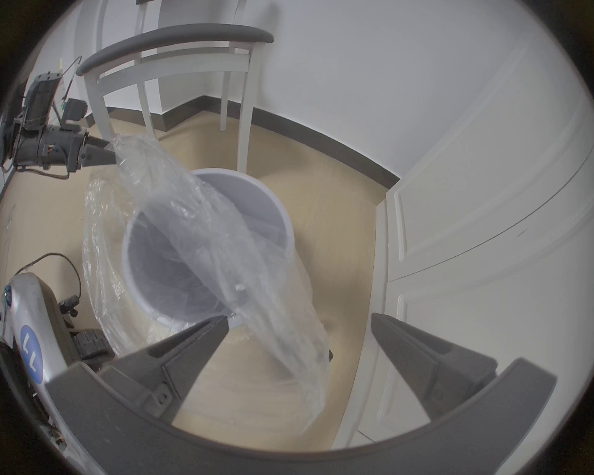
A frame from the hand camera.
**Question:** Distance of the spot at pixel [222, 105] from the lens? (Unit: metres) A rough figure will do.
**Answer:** 0.53 m

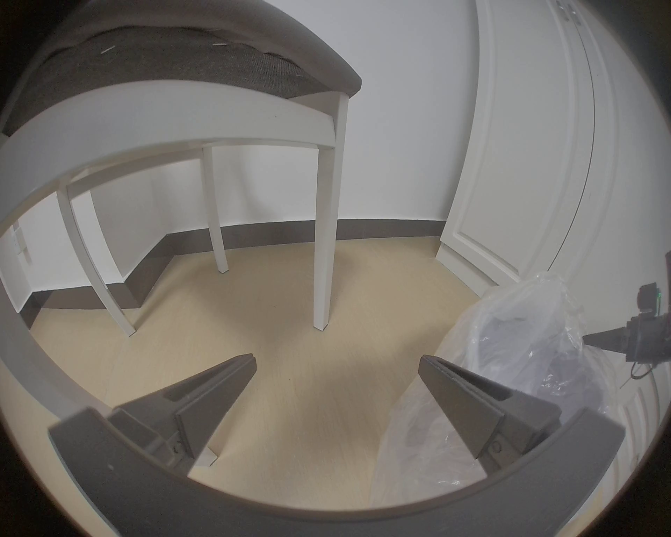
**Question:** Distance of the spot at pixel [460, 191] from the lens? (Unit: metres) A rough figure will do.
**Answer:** 0.54 m

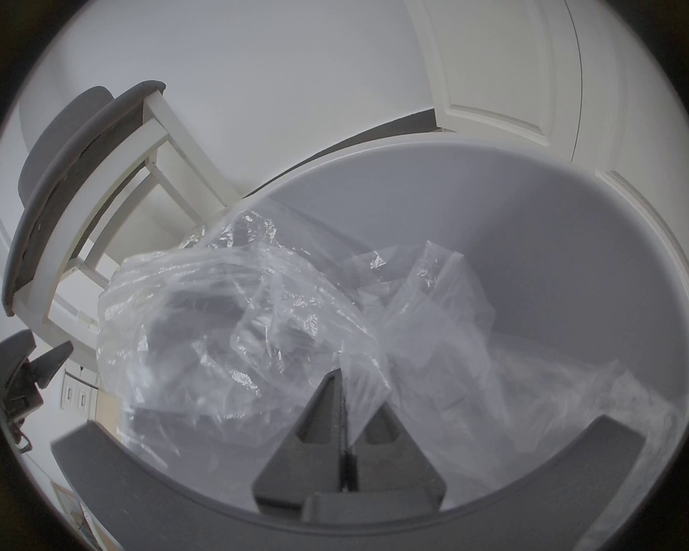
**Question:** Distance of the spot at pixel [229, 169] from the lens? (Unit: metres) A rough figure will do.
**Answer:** 0.54 m

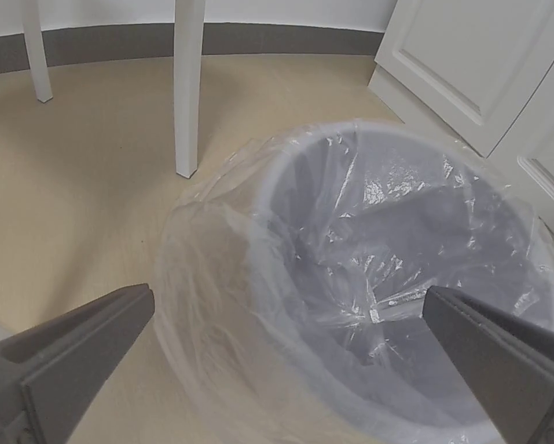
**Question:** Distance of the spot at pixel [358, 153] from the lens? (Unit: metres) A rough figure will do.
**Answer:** 0.23 m

